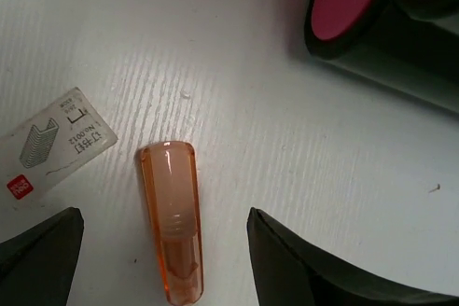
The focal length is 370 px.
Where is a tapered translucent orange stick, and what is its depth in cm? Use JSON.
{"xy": [173, 224], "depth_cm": 17.9}
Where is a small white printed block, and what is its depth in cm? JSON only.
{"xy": [43, 146], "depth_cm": 15.9}
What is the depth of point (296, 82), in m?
0.206
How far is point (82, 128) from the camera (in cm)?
16.3
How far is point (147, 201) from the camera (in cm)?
18.4
